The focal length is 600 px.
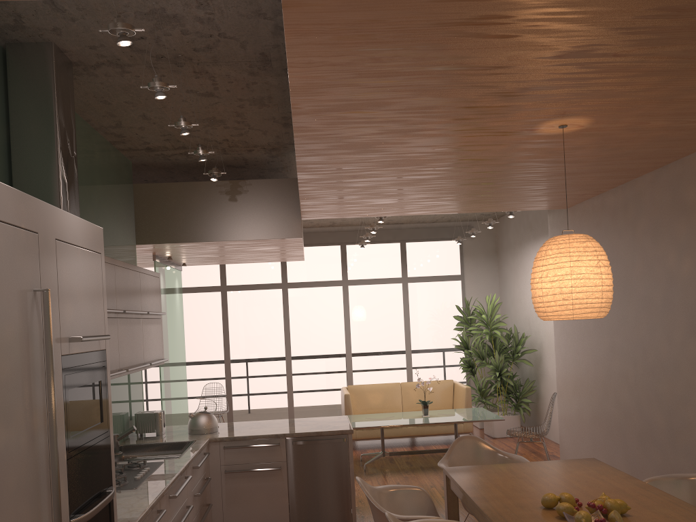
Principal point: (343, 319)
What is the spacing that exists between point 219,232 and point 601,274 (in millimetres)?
3680

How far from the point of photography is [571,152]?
3.75 metres

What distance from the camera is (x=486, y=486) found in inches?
137

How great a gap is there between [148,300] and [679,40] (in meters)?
3.68

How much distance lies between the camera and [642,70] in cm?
249

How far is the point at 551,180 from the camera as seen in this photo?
4532 mm

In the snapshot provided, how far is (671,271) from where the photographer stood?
166 inches

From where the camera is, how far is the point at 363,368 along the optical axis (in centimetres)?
1017

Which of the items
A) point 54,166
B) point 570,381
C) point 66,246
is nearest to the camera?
point 66,246

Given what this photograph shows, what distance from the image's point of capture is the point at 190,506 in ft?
13.1

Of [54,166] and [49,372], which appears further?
[54,166]

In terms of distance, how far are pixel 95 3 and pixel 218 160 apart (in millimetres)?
2846

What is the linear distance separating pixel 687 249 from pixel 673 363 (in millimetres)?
812

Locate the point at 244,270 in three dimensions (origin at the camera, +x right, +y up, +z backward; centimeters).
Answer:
(-167, 81, -1006)

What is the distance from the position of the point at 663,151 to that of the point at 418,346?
6603 mm

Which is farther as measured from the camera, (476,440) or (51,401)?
(476,440)

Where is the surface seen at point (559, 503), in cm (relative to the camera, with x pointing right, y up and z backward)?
(105, -89, -291)

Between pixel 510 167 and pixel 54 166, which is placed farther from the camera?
pixel 510 167

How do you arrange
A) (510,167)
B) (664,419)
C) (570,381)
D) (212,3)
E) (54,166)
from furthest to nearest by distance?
(570,381)
(664,419)
(510,167)
(54,166)
(212,3)

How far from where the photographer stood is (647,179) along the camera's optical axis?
4.46 metres

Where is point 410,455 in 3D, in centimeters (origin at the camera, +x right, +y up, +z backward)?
(87, -178, -789)

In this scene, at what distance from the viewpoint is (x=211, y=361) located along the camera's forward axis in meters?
10.0

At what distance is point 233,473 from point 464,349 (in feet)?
17.5
